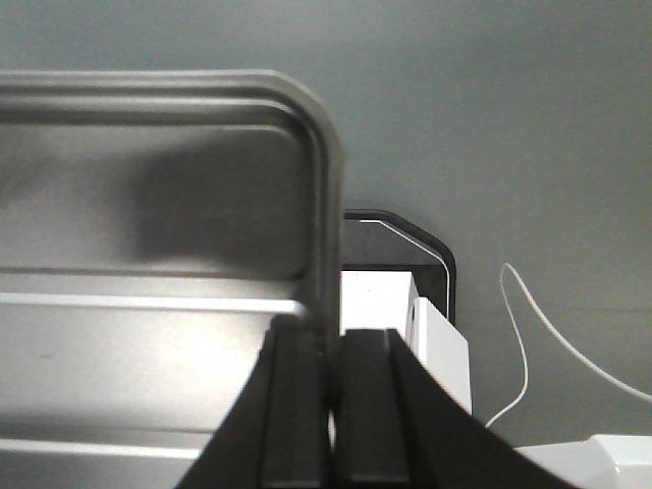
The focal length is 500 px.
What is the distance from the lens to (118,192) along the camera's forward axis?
0.466 ft

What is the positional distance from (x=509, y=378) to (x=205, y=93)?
1.377m

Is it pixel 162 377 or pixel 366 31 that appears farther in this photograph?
pixel 366 31

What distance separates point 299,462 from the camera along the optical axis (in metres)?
0.078

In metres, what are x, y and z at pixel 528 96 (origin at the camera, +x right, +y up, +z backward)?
(0.363, 0.234, -0.899)

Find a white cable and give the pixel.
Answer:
(520, 337)

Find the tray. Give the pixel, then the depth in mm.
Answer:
(154, 337), 151 mm

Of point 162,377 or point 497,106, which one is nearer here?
point 162,377

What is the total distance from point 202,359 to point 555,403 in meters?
1.432

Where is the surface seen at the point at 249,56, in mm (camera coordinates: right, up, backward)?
(-172, 388, -1141)

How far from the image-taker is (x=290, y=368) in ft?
0.337

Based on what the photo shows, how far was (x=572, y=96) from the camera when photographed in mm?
900

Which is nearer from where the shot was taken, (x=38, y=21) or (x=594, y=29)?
(x=594, y=29)

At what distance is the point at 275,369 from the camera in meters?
0.103

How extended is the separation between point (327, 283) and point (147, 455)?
94mm

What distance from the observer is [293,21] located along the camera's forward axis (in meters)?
0.939

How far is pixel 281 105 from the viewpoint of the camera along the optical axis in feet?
0.411

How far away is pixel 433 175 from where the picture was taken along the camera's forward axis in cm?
91.8

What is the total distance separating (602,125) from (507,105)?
0.190 meters
